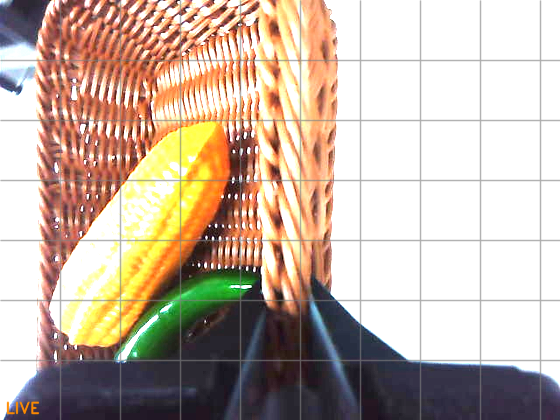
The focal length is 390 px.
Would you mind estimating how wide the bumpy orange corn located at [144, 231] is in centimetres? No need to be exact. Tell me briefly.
Maybe 4cm.

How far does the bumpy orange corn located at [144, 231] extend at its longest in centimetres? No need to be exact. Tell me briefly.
Probably 13cm.

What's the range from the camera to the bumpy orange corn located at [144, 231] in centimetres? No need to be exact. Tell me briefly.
Maybe 17cm.

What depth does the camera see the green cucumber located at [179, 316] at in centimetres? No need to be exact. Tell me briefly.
Depth: 18cm.

